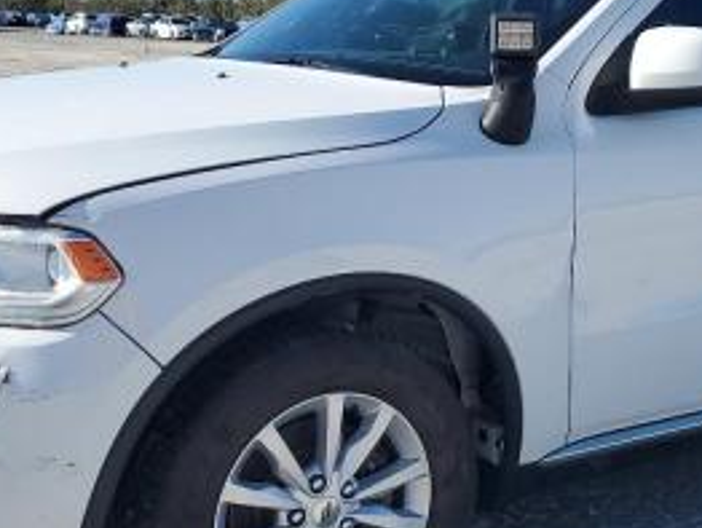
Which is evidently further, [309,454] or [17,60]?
[17,60]

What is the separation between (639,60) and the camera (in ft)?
11.8

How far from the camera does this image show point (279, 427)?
3.25 m

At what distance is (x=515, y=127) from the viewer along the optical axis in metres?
3.46

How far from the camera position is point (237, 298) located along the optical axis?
309cm

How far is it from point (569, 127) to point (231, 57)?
136 centimetres

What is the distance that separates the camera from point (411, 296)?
337cm

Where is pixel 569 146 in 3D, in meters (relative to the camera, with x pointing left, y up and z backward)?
(-0.55, 0.30, -3.56)

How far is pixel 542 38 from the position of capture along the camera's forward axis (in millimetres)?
3728

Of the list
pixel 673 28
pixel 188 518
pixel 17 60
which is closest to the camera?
pixel 188 518

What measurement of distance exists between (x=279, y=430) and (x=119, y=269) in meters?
0.57

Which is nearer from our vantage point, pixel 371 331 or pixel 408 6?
pixel 371 331

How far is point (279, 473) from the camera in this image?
10.6 ft

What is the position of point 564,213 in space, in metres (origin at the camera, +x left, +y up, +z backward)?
(-0.54, 0.13, -3.53)

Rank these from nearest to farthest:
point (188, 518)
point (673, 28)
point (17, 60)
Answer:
point (188, 518), point (673, 28), point (17, 60)

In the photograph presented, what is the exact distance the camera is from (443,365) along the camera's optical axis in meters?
3.69

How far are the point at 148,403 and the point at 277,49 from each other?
1726mm

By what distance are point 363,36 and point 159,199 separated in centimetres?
142

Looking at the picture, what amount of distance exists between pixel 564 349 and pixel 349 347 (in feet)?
2.16

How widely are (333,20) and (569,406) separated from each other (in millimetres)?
1551

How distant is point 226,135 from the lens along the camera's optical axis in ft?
10.6

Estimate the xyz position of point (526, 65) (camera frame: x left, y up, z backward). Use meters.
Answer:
(-0.43, 0.48, -3.44)
